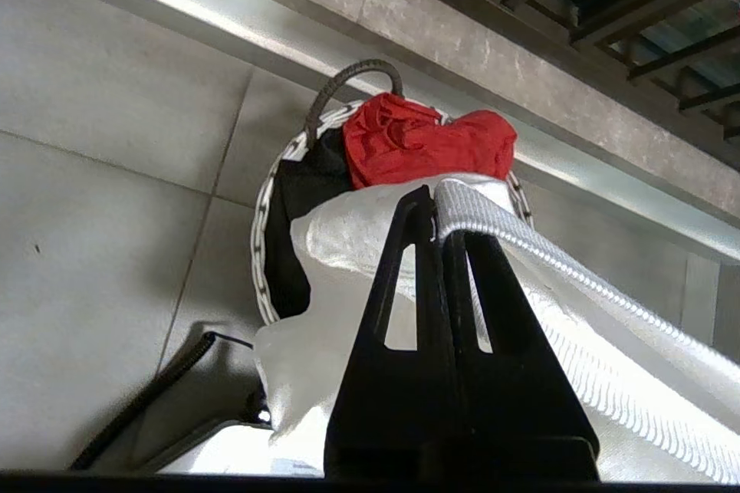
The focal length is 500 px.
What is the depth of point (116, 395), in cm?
74.6
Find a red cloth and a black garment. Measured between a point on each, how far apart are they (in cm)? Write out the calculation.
Red cloth: at (406, 149), depth: about 57.8 cm
Black garment: at (310, 179), depth: about 54.8 cm
Difference across the image: about 11.3 cm
Depth difference = 57.8 - 54.8 = 3.0 cm
Straight-line distance = sqrt(difference across the image^2 + depth difference^2) = sqrt(11.3^2 + 3.0^2) = 11.7 cm
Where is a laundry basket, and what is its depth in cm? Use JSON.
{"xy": [323, 122], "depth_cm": 57.8}
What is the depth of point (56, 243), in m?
0.73
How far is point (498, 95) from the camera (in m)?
0.77
